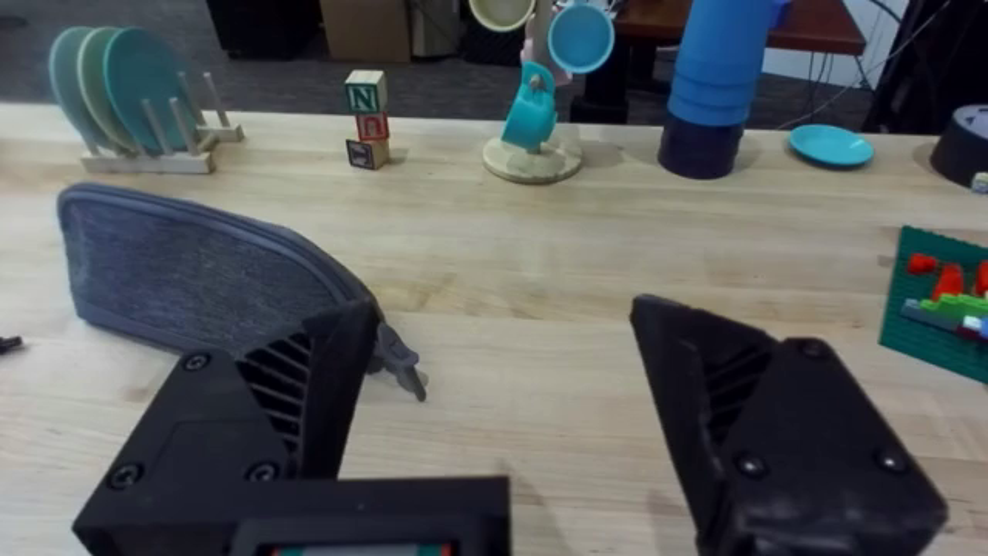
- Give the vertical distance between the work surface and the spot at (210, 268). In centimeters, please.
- It's 7.1 cm up.
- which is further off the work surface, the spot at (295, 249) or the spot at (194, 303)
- The spot at (295, 249) is higher.
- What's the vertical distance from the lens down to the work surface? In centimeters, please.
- The camera is at 28.5 cm.
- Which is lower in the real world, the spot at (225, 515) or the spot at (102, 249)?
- The spot at (102, 249) is lower.
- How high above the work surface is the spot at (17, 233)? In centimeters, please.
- It's 0.0 cm up.
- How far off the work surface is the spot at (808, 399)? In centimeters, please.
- Its height is 20.5 cm.
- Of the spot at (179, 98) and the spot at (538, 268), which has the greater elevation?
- It's the spot at (179, 98).
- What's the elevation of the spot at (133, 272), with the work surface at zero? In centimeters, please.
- Its height is 5.9 cm.
